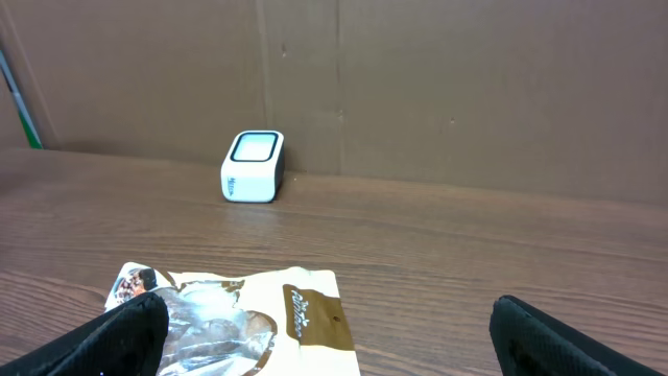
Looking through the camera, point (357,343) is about 0.305 m away.
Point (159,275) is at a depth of 0.348 m.
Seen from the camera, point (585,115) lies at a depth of 0.505 m.
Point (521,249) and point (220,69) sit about 0.586 m from each other.
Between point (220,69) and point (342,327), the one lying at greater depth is point (220,69).
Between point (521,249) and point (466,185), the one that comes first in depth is point (521,249).
